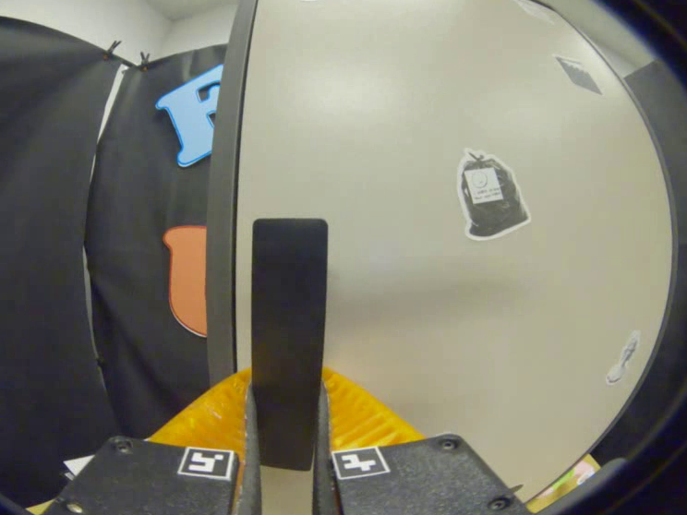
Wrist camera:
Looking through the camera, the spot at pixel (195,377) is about 59.9 cm away.
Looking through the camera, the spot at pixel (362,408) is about 10.1 cm away.
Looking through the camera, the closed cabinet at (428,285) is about 14.7 cm away.
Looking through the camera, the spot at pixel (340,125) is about 15.4 cm away.
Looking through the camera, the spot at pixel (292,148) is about 15.5 cm away.
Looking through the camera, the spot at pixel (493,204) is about 14.7 cm away.
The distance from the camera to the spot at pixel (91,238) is 57.8 cm.
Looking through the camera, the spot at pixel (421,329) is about 14.6 cm away.
